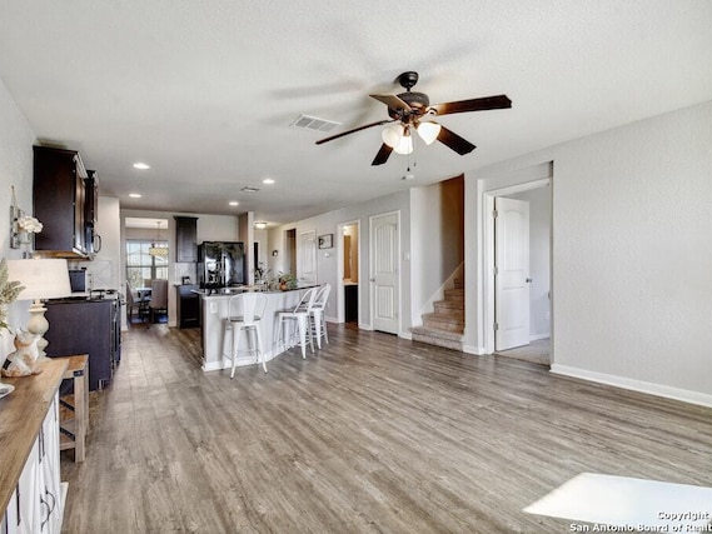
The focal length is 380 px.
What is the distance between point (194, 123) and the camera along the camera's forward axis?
3.29 metres

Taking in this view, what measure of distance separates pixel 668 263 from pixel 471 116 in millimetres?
2179

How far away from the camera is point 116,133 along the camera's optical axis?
3446mm

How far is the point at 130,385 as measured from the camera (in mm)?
3823

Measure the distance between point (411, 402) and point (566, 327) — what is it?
203cm

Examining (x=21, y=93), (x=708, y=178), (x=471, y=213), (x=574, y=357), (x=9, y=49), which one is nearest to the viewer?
(x=9, y=49)

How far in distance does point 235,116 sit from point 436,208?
13.6ft

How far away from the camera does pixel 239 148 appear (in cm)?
400

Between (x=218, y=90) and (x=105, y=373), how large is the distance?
2975mm

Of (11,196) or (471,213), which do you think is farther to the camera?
(471,213)

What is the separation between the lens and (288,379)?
4068 mm

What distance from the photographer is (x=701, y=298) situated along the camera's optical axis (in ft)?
10.8

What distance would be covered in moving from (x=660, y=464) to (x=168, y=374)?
14.5 feet

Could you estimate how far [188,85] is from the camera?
2.63 metres

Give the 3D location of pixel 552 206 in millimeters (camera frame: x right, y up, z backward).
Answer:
(2172, 667, -4285)

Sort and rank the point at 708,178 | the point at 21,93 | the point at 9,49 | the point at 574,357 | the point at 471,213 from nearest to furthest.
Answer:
the point at 9,49, the point at 21,93, the point at 708,178, the point at 574,357, the point at 471,213

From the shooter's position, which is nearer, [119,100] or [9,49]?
[9,49]

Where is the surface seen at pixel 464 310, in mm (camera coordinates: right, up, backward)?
(1584, -641, -5595)

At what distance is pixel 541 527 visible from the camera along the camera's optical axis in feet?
5.96

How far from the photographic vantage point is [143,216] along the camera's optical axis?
7.94m

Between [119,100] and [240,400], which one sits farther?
[240,400]

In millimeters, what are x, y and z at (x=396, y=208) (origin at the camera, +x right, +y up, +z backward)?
(687, 1028, -6613)

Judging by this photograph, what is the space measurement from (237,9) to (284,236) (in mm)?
9131
